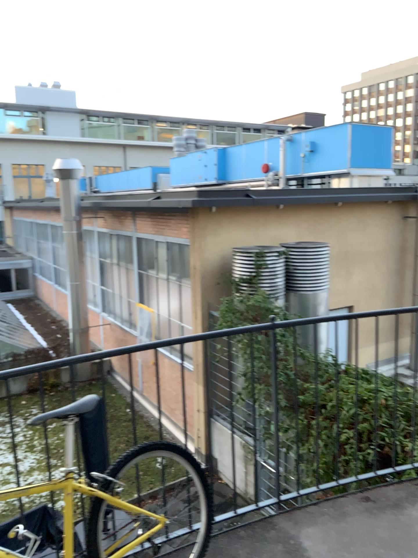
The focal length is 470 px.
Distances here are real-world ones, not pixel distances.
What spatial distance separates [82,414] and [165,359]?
431mm

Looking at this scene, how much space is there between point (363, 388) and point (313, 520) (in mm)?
747

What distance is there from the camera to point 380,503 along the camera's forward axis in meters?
2.51

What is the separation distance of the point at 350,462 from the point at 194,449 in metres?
0.99

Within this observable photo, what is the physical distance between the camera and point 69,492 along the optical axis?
70.0 inches

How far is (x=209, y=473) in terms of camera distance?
2287 mm

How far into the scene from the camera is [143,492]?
2104 millimetres

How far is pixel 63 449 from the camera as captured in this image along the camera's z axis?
6.08 ft

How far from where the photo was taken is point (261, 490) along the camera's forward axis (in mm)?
2465

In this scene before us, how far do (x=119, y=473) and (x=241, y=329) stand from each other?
85cm

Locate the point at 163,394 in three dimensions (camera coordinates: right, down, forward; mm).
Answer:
(-210, 570, 2184)

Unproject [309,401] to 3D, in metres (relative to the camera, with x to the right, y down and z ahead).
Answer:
(0.55, 0.69, 2.52)

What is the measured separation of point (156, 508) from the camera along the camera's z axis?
6.82ft

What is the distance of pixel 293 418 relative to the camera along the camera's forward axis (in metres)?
2.50

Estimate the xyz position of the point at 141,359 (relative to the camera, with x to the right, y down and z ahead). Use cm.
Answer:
(-30, 39, 212)

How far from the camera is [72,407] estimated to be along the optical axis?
1.90 m
